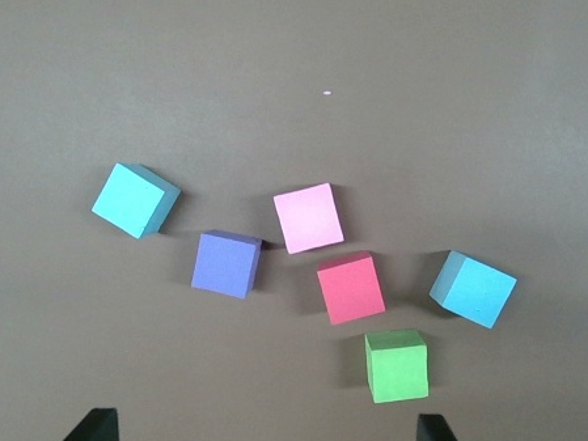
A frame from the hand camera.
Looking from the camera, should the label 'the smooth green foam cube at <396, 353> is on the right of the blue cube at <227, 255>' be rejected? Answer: no
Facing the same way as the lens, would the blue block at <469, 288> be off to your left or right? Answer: right
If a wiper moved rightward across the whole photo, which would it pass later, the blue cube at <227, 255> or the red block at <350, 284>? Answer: the red block
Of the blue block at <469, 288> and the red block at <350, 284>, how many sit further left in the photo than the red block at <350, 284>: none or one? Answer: none
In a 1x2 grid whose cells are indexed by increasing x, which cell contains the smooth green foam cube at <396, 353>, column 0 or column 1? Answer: column 1
